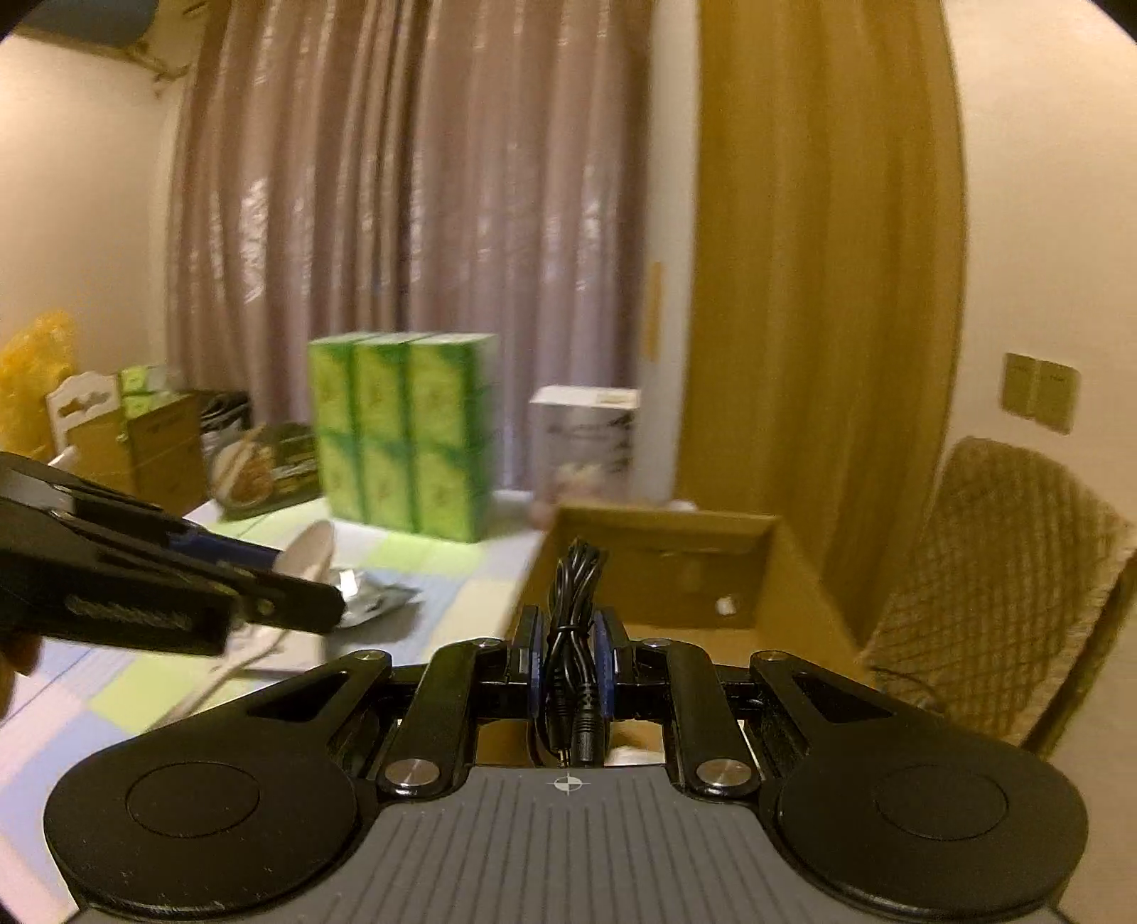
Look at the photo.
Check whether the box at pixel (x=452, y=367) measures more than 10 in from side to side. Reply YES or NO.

NO

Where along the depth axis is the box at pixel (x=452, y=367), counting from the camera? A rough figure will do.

roughly 60 cm

